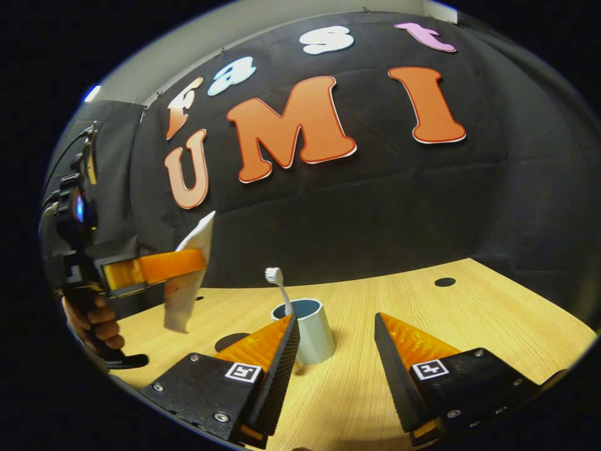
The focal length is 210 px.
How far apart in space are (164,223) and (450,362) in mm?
1072

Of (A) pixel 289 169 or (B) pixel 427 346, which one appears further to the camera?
(A) pixel 289 169

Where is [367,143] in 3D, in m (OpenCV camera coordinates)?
(0.166, -0.245, 0.457)

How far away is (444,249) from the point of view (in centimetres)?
46.7

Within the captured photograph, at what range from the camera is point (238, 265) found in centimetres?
71.5

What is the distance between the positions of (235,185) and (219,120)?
0.289 meters

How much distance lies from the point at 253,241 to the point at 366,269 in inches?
14.89

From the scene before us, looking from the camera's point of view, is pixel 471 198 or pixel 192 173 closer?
pixel 471 198

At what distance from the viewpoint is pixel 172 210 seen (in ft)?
2.535

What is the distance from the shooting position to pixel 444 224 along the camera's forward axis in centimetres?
44.8

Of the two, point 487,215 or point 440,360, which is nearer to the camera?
point 440,360

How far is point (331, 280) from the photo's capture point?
0.613 m

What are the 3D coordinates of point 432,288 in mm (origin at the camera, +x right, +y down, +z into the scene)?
(307, 171, 377)

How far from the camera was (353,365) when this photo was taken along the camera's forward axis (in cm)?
22.5

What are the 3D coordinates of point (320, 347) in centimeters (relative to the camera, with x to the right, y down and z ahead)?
(2.3, 21.2, 25.2)

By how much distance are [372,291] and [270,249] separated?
35.2cm

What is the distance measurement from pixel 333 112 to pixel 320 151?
135mm

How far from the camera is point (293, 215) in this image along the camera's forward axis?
58.7cm

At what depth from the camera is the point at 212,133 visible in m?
0.604

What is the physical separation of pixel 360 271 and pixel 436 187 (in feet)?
1.163

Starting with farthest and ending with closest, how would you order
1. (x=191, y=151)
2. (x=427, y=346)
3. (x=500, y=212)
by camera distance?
(x=191, y=151)
(x=500, y=212)
(x=427, y=346)

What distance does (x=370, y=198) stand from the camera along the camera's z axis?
0.500 metres

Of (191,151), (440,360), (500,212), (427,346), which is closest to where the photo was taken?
(440,360)
